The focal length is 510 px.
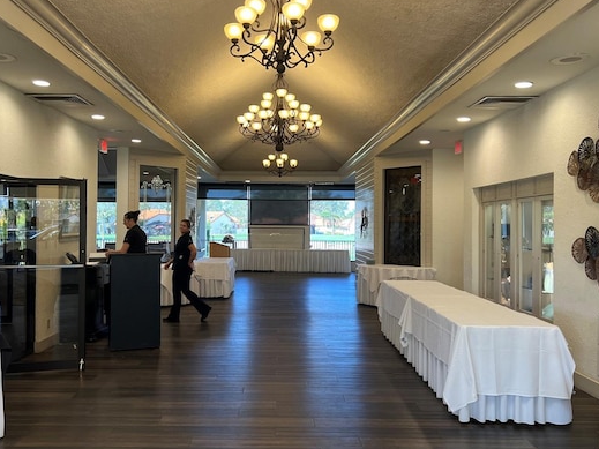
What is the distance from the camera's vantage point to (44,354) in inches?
212

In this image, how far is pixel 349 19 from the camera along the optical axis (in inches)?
255

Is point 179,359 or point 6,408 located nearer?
point 6,408

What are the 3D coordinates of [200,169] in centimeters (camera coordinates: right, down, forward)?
(-277, -154, 1406)

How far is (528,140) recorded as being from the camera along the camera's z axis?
6142mm

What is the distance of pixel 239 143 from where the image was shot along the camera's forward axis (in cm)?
1466

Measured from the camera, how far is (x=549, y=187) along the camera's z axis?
5928 mm

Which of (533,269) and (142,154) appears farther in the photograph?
(142,154)

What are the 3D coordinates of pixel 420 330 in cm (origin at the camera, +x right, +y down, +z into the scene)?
(114, 100, 483)

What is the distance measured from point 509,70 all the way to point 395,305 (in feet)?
9.23

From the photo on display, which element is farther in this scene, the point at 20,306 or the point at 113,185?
the point at 113,185

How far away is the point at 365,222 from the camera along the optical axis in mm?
12646

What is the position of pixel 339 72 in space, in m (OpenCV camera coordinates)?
(0.67, -2.55, 8.54)

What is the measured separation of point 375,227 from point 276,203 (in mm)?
7209

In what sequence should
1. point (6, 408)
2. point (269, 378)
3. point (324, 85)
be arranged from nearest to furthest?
point (6, 408), point (269, 378), point (324, 85)

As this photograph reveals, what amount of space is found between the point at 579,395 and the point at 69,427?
4345 mm

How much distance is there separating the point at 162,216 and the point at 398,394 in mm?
7571

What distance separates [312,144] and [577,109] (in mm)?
10463

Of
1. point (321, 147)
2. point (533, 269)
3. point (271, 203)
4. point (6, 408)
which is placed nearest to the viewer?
point (6, 408)

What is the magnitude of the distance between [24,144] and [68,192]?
1.05 m

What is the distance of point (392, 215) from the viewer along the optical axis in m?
11.1

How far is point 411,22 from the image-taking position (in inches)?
229

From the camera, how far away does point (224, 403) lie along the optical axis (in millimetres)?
4180
